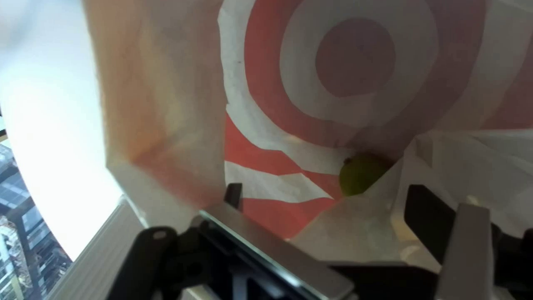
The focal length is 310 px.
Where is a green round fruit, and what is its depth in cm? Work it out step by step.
Position in the image: (360, 173)
Edge pixels: (340, 189), (377, 155)
Span in pixels = √((377 - 340)² + (189 - 155)²) = 50 px
Physical span ≈ 3.6 cm
Distance = focal length · physical span / span in pixels = 310 · 3.6 / 50 = 22.3 cm
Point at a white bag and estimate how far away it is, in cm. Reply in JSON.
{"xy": [291, 189], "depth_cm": 25.7}
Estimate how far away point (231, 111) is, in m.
0.225
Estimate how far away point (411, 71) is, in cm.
17.9
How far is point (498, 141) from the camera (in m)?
0.187
